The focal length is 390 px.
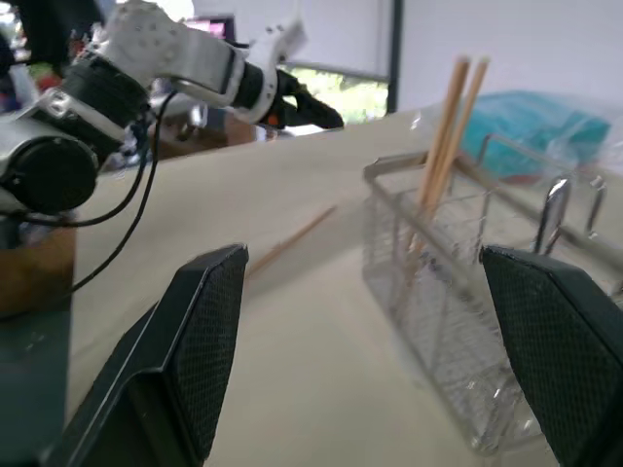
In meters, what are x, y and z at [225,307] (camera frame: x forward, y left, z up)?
(0.081, 0.017, -0.016)

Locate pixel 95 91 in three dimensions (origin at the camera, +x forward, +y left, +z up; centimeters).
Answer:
(29.8, 16.6, 11.0)

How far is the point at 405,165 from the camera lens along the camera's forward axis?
0.333 meters

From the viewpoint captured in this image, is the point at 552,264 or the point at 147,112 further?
the point at 147,112

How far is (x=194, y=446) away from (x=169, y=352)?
0.019m

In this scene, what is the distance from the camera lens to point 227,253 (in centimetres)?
8.8

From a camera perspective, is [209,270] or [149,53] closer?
[209,270]

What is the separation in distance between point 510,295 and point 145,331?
0.076m

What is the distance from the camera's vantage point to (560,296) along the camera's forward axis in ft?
0.223

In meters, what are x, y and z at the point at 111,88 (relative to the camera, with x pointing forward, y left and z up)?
(0.302, 0.156, 0.115)

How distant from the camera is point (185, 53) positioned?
338 mm

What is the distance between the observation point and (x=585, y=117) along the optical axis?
596 mm

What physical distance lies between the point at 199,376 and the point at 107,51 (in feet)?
1.052

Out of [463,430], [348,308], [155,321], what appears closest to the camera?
[155,321]

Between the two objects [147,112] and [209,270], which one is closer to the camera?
[209,270]

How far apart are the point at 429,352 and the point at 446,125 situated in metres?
0.192

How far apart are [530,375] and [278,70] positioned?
1.328 feet

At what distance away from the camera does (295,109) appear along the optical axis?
0.441 metres

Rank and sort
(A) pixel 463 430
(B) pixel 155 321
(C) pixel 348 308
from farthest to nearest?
(C) pixel 348 308, (A) pixel 463 430, (B) pixel 155 321

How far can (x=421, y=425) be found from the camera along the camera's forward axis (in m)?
0.276

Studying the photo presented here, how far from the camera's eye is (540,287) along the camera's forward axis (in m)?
0.074

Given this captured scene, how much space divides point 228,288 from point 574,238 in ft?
0.708

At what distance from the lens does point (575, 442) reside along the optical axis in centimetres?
6.4
